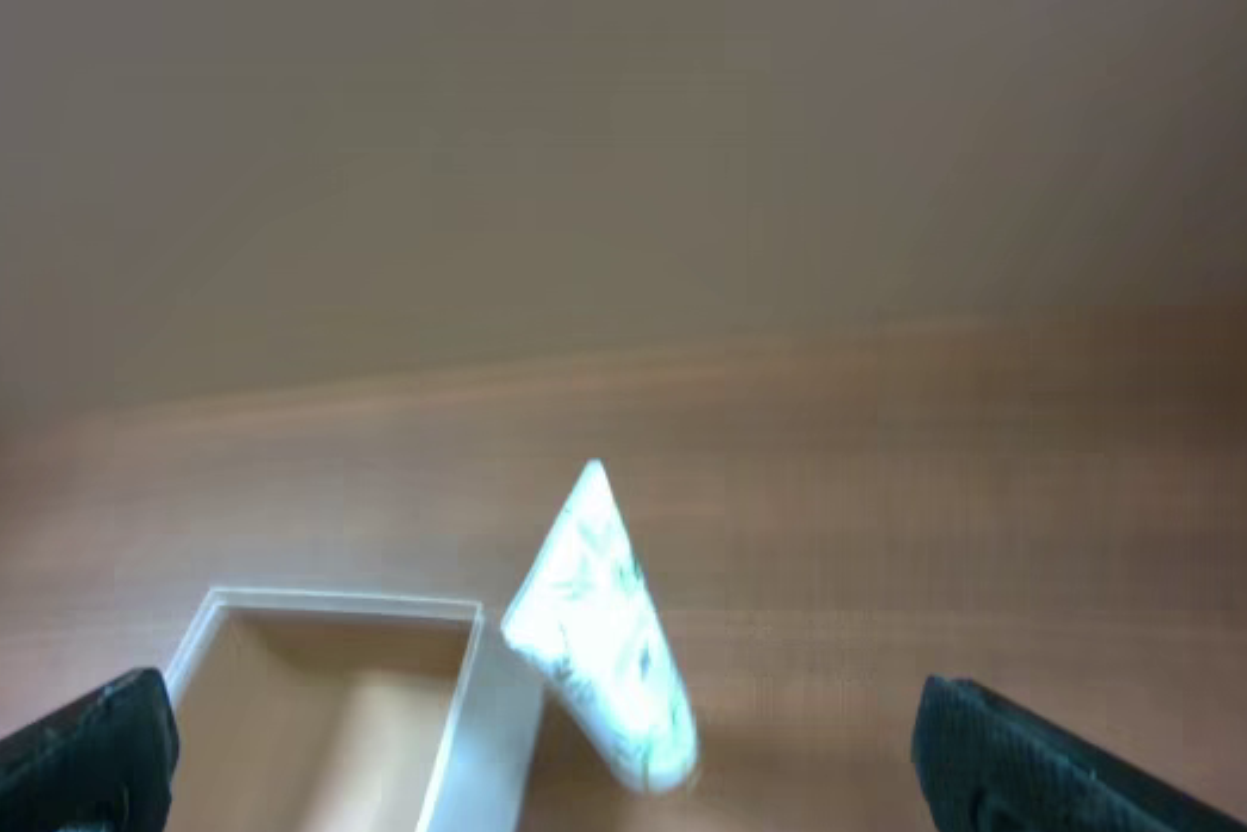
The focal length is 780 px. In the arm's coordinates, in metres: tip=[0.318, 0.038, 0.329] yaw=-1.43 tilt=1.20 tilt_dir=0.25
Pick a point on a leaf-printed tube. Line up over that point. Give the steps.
Leaf-printed tube: at (580, 621)
Where the gripper would land: below the picture
Error right in the picture ≈ -0.039 m
Error up in the picture ≈ 0.107 m
Picture right, in the arm's axes = (cos(yaw), sin(yaw)) = (cos(-1.43), sin(-1.43)) = (0.140, -0.990)
Picture up, in the arm's axes = (-sin(yaw), cos(yaw)) = (0.990, 0.140)
Move = error right × picture right + error up × picture up = -0.039 × (0.140, -0.990) + 0.107 × (0.990, 0.140) = (0.100, 0.054) m
Goal = tip + move = (0.318, 0.038) + (0.100, 0.054) = (0.418, 0.092) m
Length of the move = √(0.100² + 0.054²) = 0.114 m
Already lined up (within 0.02 m)? 0.114 ≥ 0.02, so no
